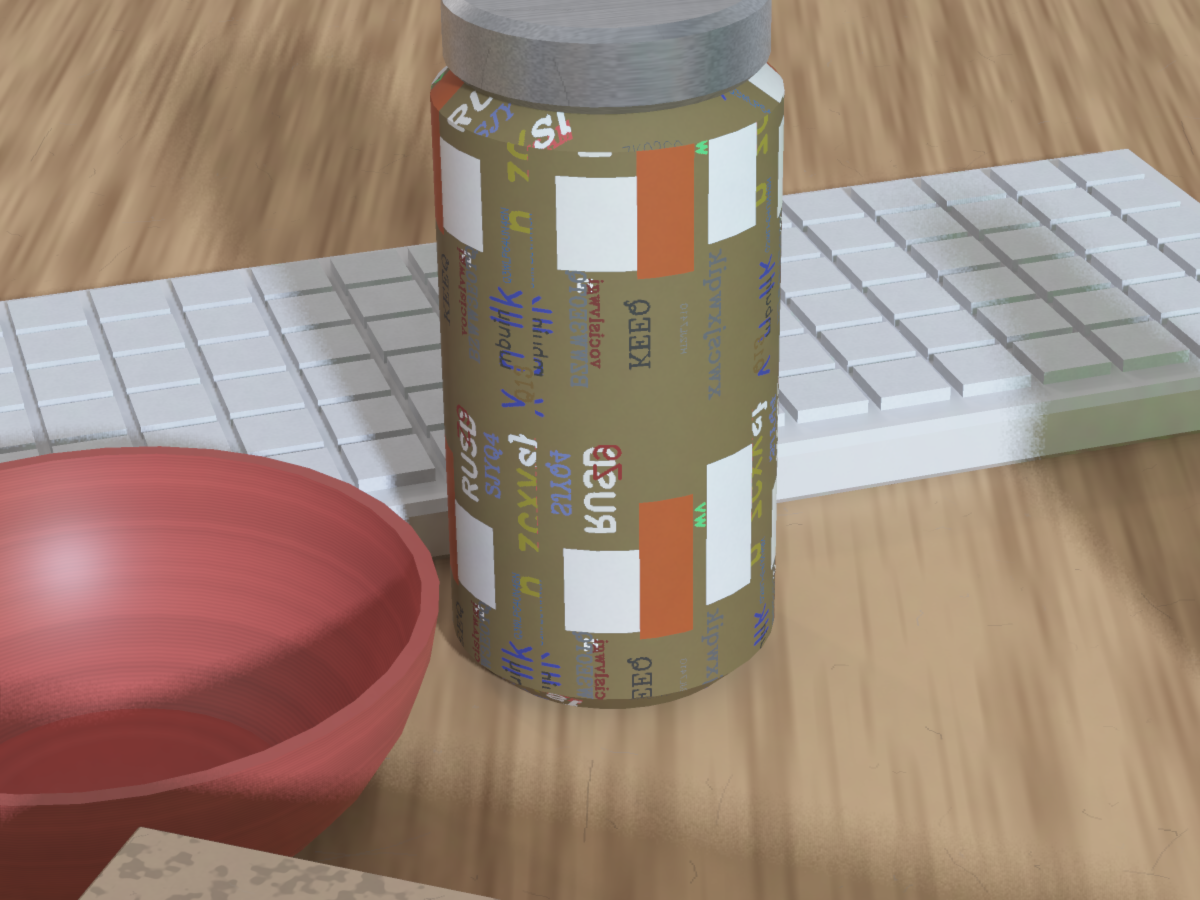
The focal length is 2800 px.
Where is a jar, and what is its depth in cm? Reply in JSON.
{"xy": [610, 339], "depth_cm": 47.9}
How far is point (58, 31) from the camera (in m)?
0.86
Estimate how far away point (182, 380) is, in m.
0.61
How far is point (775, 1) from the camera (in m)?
0.88
